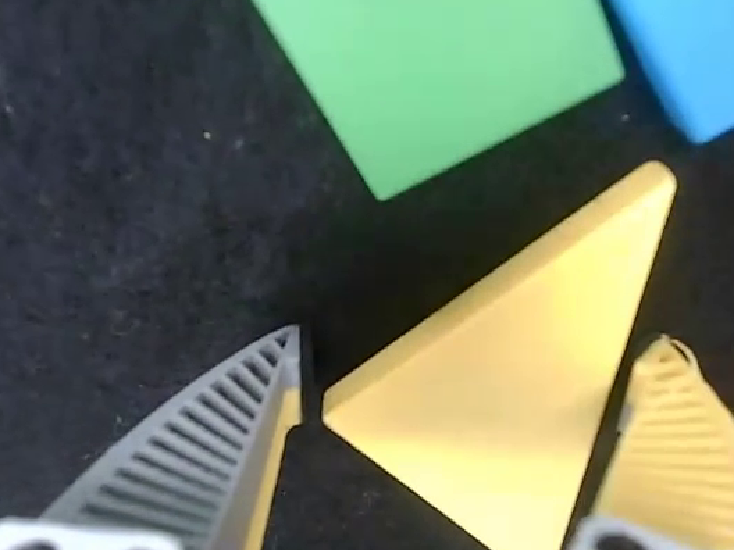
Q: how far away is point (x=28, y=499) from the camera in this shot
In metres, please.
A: 0.137 m
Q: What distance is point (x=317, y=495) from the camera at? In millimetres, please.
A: 134 mm
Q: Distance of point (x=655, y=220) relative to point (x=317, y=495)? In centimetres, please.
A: 8.5 cm
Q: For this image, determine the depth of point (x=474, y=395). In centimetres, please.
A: 11.2 cm
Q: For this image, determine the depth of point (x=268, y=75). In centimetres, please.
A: 8.5 cm
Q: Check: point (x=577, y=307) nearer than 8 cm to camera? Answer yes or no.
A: no
